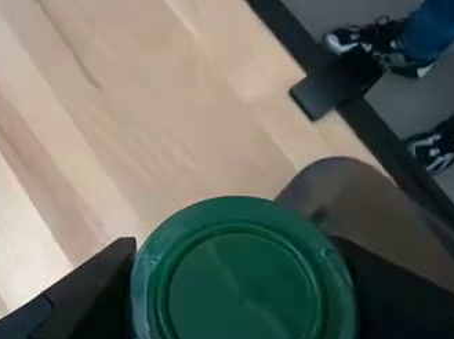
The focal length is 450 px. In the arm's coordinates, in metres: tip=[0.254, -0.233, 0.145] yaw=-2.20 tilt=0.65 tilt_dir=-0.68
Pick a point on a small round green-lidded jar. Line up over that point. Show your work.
Small round green-lidded jar: pixel (243, 299)
Going straight down, the gripper lands at: (228, 264)
Offset right in the image ≈ 0.000 m
Offset up in the image ≈ -0.010 m
Image right, in the arm's axes = (cos(yaw), sin(yaw)) = (cos(-2.20), sin(-2.20)) = (-0.589, -0.808)
Image up, in the arm's axes = (-sin(yaw), cos(yaw)) = (0.808, -0.589)
Move = offset right * image right + offset up * image up = 0.000 * (-0.589, -0.808) + (-0.010) * (0.808, -0.589) = (-0.008, 0.006) m
Target = tip + move = (0.254, -0.233) + (-0.008, 0.006) = (0.246, -0.227) m
Distance to move = sqrt((-0.008)^2 + 0.006^2) = 0.010 m
Lined up already (within 0.02 m)? 0.010 < 0.02, so yes
